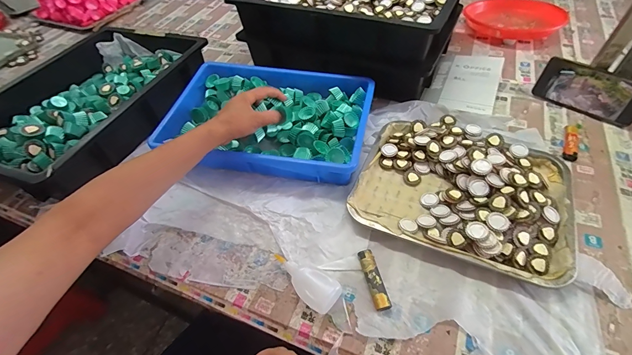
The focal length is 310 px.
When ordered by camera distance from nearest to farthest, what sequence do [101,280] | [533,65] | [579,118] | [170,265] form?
[170,265], [579,118], [533,65], [101,280]

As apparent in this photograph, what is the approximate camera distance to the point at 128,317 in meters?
1.133

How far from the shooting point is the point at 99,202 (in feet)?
1.237

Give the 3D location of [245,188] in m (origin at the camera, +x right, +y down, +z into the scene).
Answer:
(-0.122, 0.019, 0.539)

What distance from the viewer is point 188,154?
0.456 metres

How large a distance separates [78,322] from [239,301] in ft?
3.426

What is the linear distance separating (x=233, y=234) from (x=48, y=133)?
1.219ft

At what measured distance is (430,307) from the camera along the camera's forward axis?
1.287ft

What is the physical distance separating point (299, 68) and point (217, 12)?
0.544 meters

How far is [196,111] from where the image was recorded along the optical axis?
2.054 ft

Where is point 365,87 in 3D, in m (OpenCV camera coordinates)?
(0.098, -0.177, 0.609)

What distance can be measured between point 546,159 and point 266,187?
0.462 m

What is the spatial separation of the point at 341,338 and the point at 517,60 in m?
0.710

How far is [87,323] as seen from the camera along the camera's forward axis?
3.632 feet

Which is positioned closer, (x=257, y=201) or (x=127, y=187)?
(x=127, y=187)

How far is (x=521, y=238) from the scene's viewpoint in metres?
0.414

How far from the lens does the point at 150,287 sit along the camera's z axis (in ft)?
3.824

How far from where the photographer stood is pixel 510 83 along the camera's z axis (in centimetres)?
65.4

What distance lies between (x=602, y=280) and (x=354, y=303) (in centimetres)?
30.6

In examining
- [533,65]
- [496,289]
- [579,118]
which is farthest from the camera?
[533,65]

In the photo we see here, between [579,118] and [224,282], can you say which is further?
[579,118]

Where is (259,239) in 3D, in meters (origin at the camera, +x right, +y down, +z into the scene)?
(-0.085, 0.094, 0.475)

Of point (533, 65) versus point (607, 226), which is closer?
point (607, 226)
